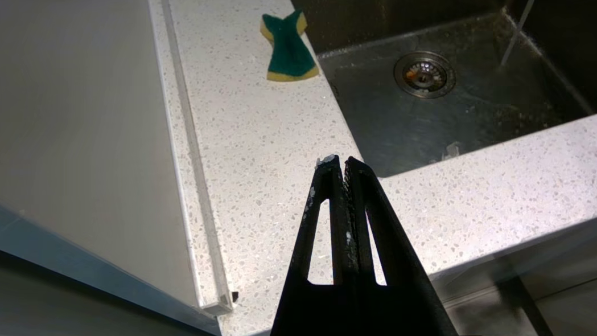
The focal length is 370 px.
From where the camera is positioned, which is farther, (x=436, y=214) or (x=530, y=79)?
(x=530, y=79)

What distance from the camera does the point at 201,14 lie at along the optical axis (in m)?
0.455

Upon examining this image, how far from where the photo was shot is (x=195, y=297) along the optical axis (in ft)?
0.841

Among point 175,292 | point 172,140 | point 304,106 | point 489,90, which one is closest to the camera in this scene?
point 175,292

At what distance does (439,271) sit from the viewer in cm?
31.0

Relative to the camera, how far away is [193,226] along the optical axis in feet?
0.942

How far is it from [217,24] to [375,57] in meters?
0.404

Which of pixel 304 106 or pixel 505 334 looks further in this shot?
pixel 505 334

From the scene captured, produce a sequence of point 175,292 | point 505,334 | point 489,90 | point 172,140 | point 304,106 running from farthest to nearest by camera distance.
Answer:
point 505,334 → point 489,90 → point 304,106 → point 172,140 → point 175,292

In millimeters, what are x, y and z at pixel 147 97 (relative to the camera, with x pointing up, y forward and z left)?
(54, 285, 114)

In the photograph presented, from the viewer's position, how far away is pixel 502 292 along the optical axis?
3.618ft

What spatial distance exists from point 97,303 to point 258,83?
0.926 ft

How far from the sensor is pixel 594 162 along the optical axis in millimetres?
363

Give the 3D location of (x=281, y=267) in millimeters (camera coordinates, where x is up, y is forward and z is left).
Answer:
(-86, 312, 14)

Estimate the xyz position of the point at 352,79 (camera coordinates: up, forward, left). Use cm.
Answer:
(17.5, 73.3, -10.8)

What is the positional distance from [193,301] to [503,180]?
305 mm

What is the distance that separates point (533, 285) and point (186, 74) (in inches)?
42.29

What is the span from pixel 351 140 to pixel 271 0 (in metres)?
0.228

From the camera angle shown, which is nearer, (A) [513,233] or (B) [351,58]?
(A) [513,233]

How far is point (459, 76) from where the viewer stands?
2.369 ft

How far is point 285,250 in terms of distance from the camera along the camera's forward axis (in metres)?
0.318

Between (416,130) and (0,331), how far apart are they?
2.094ft

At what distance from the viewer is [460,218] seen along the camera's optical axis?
334 mm
